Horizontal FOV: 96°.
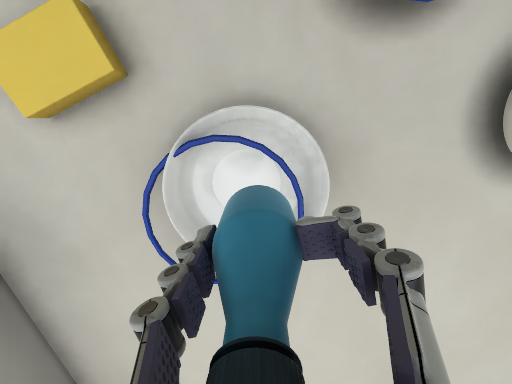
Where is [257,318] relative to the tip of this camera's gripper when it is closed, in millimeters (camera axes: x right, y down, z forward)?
(-5, 14, -67)

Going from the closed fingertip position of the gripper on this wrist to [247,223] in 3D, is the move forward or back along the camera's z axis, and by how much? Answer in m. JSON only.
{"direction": "back", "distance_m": 0.025}

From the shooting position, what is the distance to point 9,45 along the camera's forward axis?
0.241 metres

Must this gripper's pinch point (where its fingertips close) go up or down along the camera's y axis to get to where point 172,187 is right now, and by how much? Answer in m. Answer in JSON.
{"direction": "up", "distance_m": 0.035}

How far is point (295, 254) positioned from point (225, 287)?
1.55 inches

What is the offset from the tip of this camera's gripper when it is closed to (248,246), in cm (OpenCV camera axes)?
(-0.9, -0.4, -3.8)

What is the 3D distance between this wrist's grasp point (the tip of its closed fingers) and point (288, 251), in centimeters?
3.4

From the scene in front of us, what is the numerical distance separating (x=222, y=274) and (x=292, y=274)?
33 mm

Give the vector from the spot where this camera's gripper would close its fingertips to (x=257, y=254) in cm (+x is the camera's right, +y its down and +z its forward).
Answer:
(-0.5, -0.1, -4.2)

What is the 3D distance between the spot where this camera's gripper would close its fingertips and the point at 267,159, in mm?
191

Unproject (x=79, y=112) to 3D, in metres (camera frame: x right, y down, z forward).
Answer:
(-0.227, -0.102, 0.296)

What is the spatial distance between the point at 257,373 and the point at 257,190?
4.50 inches

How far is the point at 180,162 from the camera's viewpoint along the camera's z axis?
0.284 m

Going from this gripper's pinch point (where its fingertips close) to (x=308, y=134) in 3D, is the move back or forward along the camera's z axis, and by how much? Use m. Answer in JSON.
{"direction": "forward", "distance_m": 0.117}

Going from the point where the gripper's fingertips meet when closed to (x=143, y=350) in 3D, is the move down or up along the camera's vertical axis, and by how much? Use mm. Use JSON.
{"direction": "down", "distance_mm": 21}

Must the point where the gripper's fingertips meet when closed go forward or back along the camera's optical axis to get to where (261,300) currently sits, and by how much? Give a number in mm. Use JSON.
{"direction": "back", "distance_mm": 60}

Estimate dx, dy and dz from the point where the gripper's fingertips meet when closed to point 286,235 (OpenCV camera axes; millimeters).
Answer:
(11, -7, -26)

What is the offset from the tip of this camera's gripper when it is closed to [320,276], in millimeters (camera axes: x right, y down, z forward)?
(105, 115, 247)

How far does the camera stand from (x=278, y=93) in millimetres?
303

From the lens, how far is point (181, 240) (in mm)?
358
